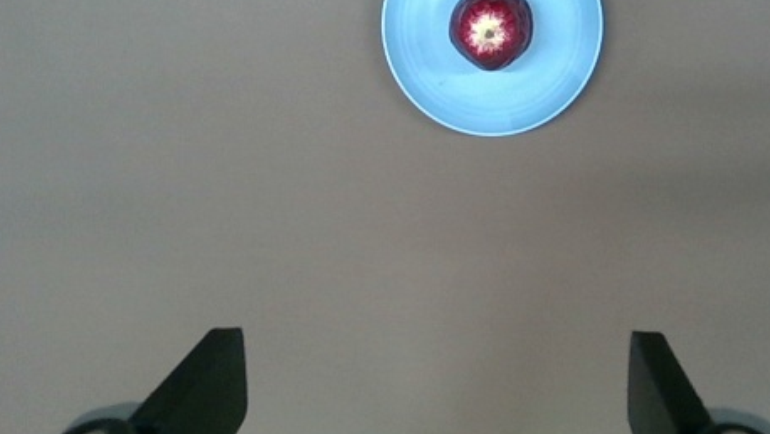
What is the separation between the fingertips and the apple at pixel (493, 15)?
Looks like 39.3 centimetres.
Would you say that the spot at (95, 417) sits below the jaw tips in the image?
Yes.
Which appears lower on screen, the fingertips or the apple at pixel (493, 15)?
The fingertips are lower in the frame.
